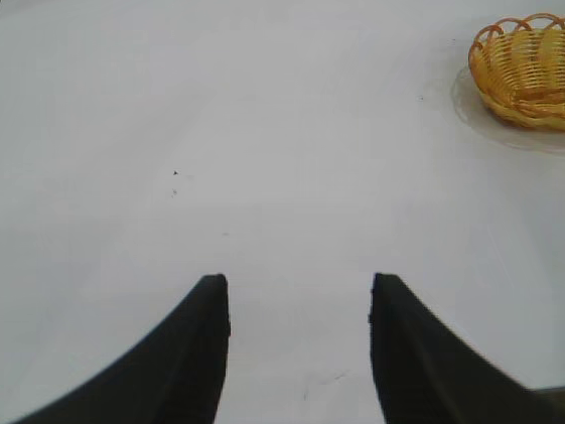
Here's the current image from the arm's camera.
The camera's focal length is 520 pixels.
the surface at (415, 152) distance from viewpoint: 0.440 meters.
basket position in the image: (547, 72)
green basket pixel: Not in this picture.
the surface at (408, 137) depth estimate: 0.450 meters.
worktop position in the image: (225, 117)
